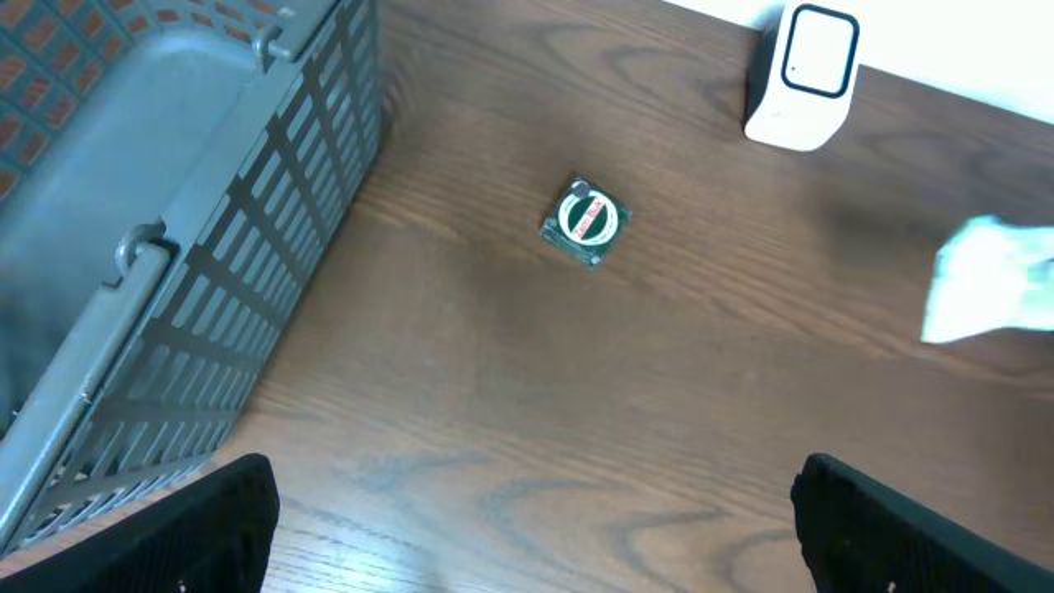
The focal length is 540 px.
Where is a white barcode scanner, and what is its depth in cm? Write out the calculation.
Pixel: (807, 58)
Edges: (751, 65), (851, 87)
Apparent size = √((851 - 751)² + (87 - 65)²) = 102 px
Physical size ≈ 10.1 cm
Distance from the camera = focal length × physical size / apparent size = 540 × 10.1 / 102 = 53.5 cm
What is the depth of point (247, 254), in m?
0.285
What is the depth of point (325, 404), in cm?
44.5
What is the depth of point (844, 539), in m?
0.078
